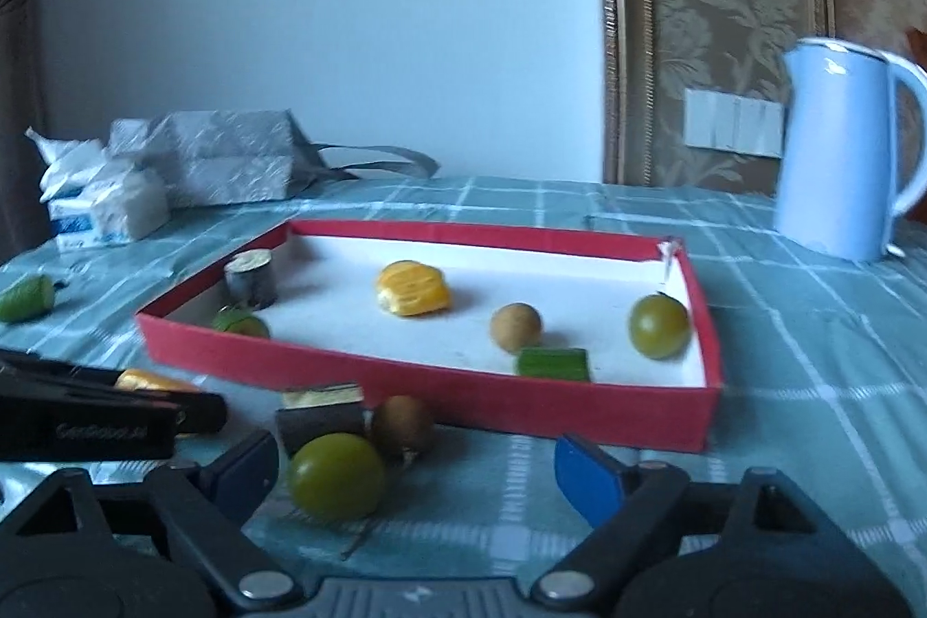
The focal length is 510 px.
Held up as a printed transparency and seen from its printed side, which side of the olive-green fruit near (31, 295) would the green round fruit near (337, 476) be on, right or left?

right

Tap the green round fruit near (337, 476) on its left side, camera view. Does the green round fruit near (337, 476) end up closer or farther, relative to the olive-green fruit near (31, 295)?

farther

